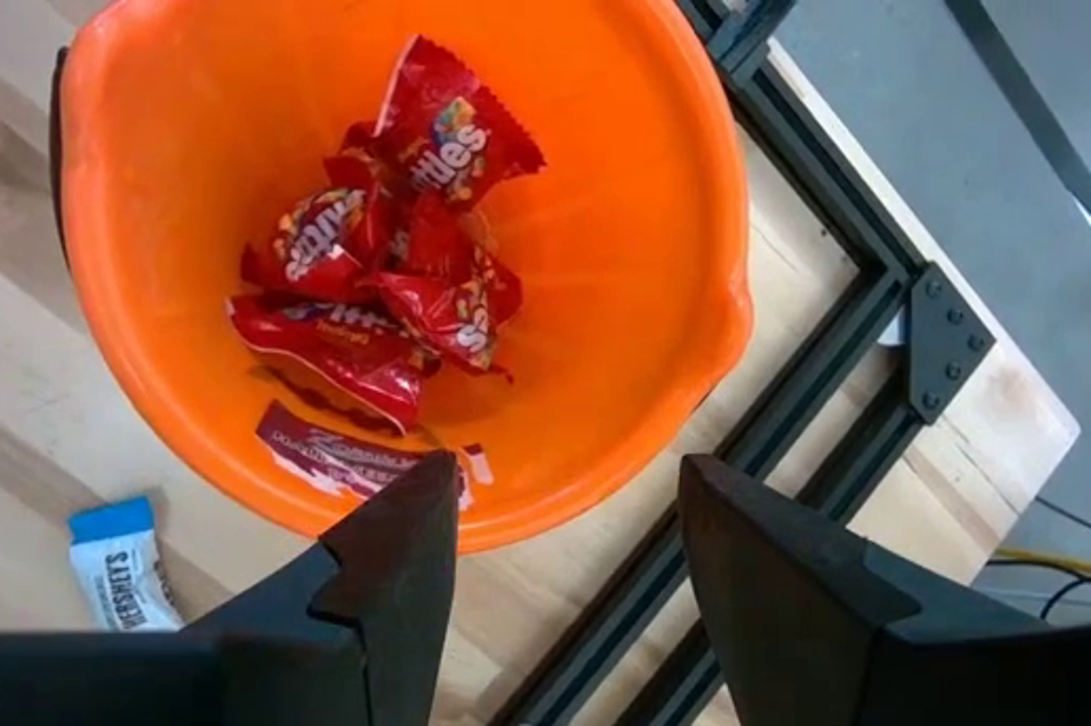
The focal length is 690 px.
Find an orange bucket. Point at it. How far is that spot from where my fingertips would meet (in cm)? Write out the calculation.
Where the fingertips would meet: pixel (589, 492), depth ≈ 10.9 cm
Orange bucket: pixel (697, 233), depth ≈ 19.6 cm
Ahead = object depth - fingertip depth = 19.6 - 10.9 = 8.7 cm
Right of the fingertips ≈ 3.9 cm
Down from the fingertips ≈ -5.9 cm
Straight-line distance = √(ahead² + right² + down²) = √(8.7² + 3.9² + (-5.9)²) = 11.2 cm
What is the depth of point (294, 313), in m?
0.240
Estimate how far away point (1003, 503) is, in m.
0.398
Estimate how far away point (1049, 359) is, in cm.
151.6
